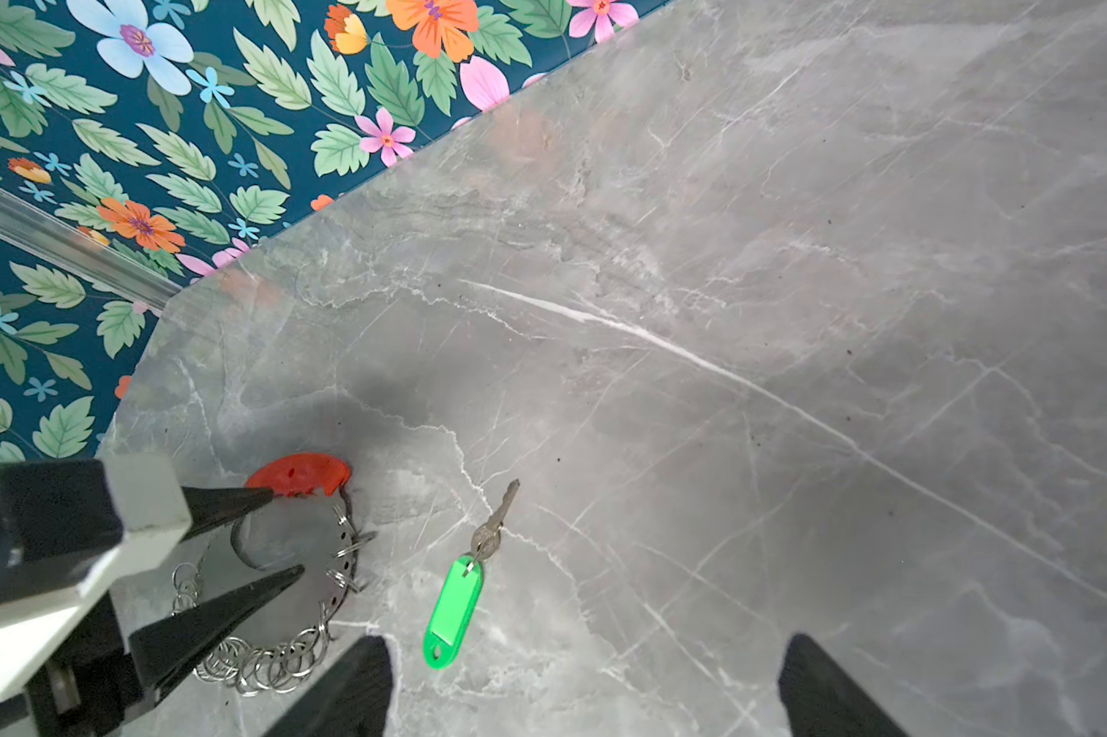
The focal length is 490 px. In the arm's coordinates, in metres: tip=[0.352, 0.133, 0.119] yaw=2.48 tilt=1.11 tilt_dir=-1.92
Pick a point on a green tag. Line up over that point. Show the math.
Green tag: at (461, 589)
Where the gripper would land: (732, 676)
Offset right in the image ~ -0.124 m
Offset up in the image ~ 0.037 m
Image right, in the arm's axes = (cos(yaw), sin(yaw)) = (cos(2.48), sin(2.48)) = (-0.789, 0.614)
Image up, in the arm's axes = (-sin(yaw), cos(yaw)) = (-0.614, -0.789)
Move = offset right * image right + offset up * image up = -0.124 * (-0.789, 0.614) + 0.037 * (-0.614, -0.789) = (0.075, -0.105) m
Target = tip + move = (0.352, 0.133) + (0.075, -0.105) = (0.427, 0.028) m
Distance to move = sqrt(0.075**2 + (-0.105)**2) = 0.129 m
Lined up before moving (within 0.02 m)? 0.129 >= 0.02, so no
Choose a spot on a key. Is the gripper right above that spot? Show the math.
Key: at (485, 544)
Where the gripper would land: (732, 676)
Offset right in the image ~ -0.112 m
Offset up in the image ~ 0.056 m
Image right, in the arm's axes = (cos(yaw), sin(yaw)) = (cos(2.48), sin(2.48)) = (-0.789, 0.614)
Image up, in the arm's axes = (-sin(yaw), cos(yaw)) = (-0.614, -0.789)
Move = offset right * image right + offset up * image up = -0.112 * (-0.789, 0.614) + 0.056 * (-0.614, -0.789) = (0.054, -0.113) m
Target = tip + move = (0.352, 0.133) + (0.054, -0.113) = (0.406, 0.020) m
Distance to move = sqrt(0.054**2 + (-0.113)**2) = 0.125 m
Lined up (within 0.02 m)? 0.125 >= 0.02, so no
